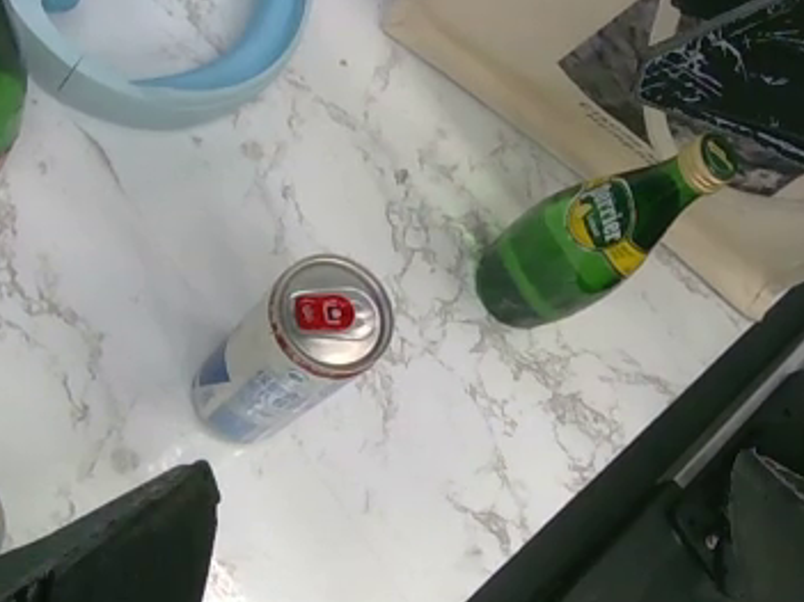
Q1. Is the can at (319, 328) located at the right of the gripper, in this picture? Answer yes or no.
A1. No

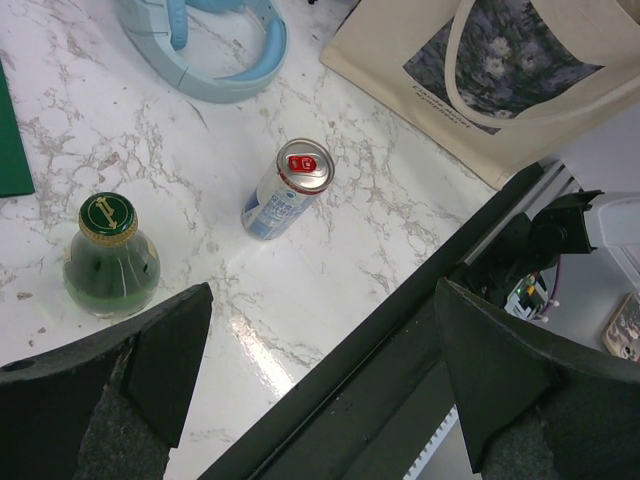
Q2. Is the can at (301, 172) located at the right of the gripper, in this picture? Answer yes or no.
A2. No

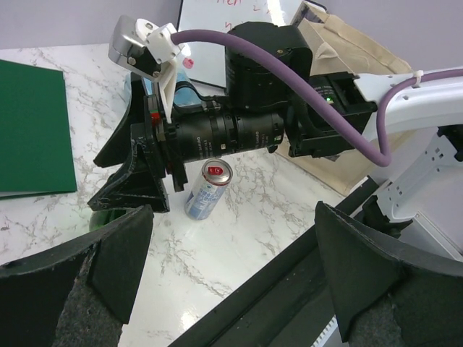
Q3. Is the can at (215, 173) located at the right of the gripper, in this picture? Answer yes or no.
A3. No

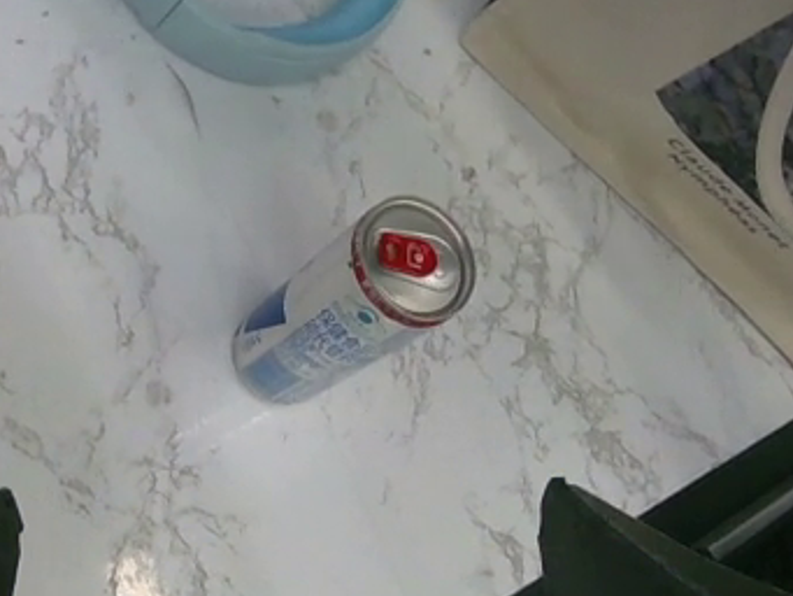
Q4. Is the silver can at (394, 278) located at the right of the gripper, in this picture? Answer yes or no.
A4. Yes

